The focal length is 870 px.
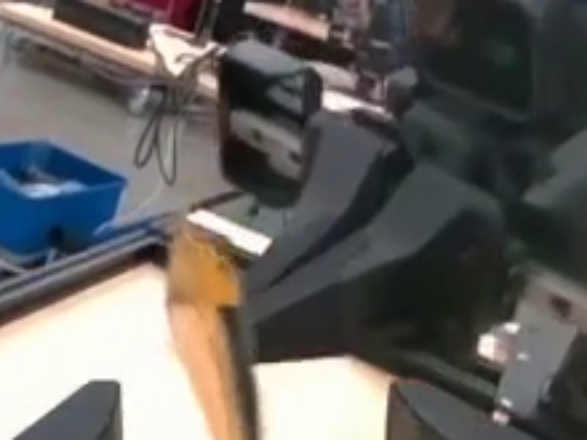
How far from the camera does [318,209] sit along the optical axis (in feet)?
0.832

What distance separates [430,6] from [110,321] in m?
0.411

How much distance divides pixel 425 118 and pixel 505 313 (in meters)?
0.061

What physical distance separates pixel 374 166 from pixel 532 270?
5.2 cm

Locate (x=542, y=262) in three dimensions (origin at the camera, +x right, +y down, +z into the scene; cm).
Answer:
(6.7, 1.2, 24.8)

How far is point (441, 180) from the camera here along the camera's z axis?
0.243 meters

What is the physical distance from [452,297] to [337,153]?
0.176 ft

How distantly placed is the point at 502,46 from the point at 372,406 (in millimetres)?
417

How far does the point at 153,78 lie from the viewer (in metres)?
2.070

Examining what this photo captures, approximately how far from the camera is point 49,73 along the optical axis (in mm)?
4261

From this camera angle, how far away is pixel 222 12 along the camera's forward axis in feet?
15.906

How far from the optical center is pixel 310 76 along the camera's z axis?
299 mm

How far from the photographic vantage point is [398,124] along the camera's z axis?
0.889ft

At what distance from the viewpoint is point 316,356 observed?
0.241 meters

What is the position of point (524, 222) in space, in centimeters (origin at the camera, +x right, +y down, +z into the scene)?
(6.3, 0.1, 24.9)

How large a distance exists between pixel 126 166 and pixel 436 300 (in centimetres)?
323.5

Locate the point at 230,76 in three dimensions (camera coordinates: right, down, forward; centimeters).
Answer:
(-2.3, -5.1, 31.1)

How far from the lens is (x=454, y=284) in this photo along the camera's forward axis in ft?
0.818
